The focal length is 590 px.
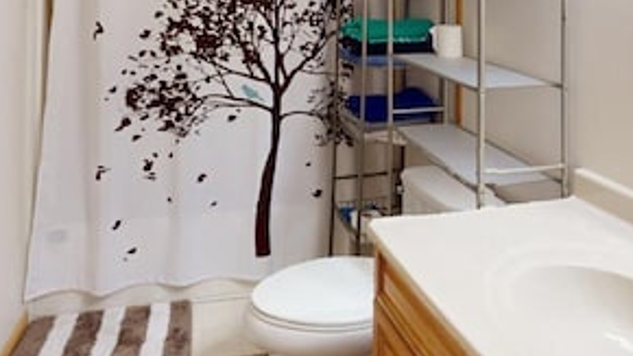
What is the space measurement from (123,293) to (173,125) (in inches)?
29.1

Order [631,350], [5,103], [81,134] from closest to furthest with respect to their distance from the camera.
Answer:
1. [631,350]
2. [5,103]
3. [81,134]

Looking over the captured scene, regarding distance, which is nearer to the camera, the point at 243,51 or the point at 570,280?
the point at 570,280

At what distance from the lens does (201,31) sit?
7.75 feet

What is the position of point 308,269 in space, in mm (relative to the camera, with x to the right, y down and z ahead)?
(-26, 277, 1916)

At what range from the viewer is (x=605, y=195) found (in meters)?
1.37

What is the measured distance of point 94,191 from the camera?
240 cm

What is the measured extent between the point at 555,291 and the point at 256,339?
895 millimetres

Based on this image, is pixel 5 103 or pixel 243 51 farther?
pixel 243 51

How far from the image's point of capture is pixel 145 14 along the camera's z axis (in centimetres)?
229

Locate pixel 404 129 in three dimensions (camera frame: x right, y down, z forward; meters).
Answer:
(0.31, -0.18, 2.07)

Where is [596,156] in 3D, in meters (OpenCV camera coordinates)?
(0.66, -0.06, 1.41)

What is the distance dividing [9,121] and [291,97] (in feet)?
3.59

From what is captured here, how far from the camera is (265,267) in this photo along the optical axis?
2.69m

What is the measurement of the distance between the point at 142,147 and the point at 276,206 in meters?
0.63

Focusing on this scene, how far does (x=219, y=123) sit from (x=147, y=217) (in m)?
0.49

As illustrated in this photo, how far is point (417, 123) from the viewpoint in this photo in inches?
87.4

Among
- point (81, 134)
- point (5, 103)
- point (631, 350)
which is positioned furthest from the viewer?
point (81, 134)

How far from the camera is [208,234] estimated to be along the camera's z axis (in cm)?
259

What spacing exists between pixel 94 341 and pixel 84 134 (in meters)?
0.79

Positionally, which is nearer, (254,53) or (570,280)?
(570,280)

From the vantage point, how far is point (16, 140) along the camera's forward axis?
2125mm

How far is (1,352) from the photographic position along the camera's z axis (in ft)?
6.94
